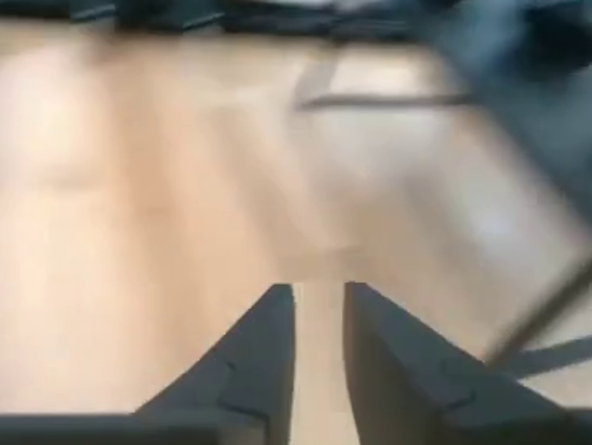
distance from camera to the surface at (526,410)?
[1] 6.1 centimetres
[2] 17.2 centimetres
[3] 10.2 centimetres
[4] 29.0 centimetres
[1] 6.1 centimetres
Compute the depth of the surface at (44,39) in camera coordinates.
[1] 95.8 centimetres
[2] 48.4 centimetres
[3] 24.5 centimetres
[2] 48.4 centimetres
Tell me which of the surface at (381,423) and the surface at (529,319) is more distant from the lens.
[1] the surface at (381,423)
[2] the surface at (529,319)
[2] the surface at (529,319)
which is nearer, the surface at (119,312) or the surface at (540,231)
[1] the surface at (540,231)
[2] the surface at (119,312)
[2] the surface at (119,312)
